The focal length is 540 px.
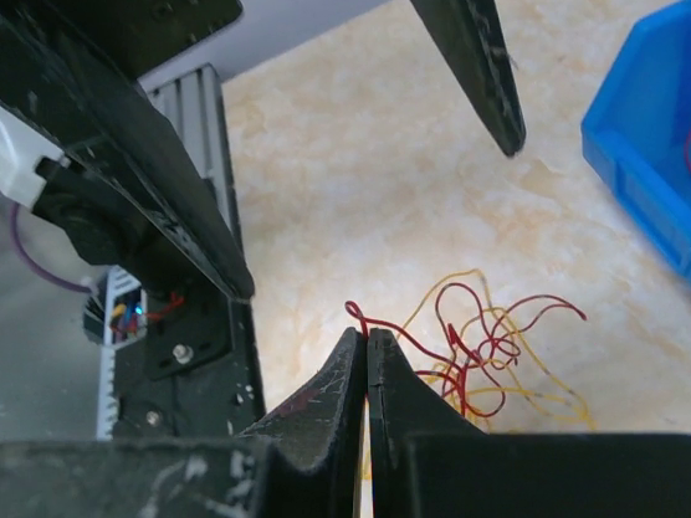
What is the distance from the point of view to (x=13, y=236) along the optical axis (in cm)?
60.6

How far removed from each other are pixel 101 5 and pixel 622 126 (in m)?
0.301

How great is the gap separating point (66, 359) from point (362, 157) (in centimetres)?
30.8

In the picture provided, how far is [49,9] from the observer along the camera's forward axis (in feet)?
0.419

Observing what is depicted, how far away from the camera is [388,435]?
76mm

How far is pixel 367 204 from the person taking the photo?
44.6 cm

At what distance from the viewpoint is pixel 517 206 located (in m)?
0.387

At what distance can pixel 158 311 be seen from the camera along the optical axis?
1.483ft

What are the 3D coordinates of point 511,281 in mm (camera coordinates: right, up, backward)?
(113, -15, -357)

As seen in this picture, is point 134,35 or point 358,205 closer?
point 134,35

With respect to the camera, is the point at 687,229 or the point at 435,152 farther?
the point at 435,152

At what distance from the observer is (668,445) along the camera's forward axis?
32 millimetres

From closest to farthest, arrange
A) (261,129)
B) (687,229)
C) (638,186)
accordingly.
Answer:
(687,229) → (638,186) → (261,129)

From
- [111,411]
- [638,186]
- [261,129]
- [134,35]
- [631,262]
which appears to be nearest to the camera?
[134,35]

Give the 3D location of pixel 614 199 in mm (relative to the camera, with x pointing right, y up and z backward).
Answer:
(187, 41, -359)

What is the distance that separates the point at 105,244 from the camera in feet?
1.241

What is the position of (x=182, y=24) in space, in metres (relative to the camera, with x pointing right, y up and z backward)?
(-0.047, 0.067, -0.158)

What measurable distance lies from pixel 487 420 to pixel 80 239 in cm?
29.0

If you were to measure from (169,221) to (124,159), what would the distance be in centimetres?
1.7

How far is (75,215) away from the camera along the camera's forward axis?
356 mm

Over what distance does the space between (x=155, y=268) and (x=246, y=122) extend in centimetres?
21.4

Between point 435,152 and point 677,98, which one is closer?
point 677,98

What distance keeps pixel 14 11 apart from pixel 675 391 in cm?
32.3
